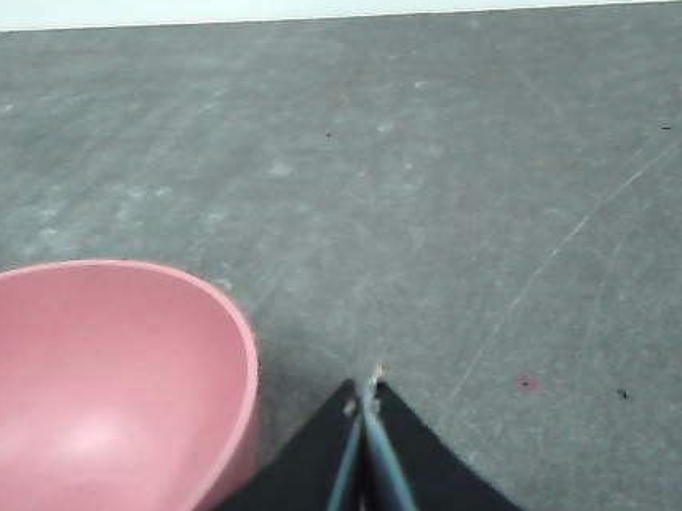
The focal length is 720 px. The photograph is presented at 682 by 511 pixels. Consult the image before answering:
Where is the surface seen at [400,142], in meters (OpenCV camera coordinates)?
(0.040, -0.077, 0.489)

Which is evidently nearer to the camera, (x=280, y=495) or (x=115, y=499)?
(x=280, y=495)

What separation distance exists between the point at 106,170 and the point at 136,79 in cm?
18.3

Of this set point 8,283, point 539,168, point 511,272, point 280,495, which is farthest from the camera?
point 539,168

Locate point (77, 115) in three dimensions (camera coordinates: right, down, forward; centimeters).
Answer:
(-21.2, -11.3, 58.9)

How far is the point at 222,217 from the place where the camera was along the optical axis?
0.428 m

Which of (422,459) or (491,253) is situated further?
(491,253)

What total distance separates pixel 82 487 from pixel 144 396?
37mm

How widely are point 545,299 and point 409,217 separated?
101 millimetres

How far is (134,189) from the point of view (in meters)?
0.469

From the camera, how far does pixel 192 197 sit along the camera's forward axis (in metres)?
0.453

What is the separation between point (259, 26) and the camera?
29.66 inches

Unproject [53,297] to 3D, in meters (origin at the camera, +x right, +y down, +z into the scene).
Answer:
(-0.098, 0.014, 0.250)

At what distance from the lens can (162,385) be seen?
25.0cm

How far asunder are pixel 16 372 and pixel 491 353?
0.184m

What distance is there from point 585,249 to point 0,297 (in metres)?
0.265

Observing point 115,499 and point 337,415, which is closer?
point 337,415

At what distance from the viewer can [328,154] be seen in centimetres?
48.7

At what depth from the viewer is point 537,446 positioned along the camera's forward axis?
10.40 inches

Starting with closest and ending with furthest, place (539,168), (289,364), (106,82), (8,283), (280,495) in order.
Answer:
(280,495) < (8,283) < (289,364) < (539,168) < (106,82)

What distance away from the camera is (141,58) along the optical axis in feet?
2.299

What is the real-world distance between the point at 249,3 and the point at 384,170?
396mm

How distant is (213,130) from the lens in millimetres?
538
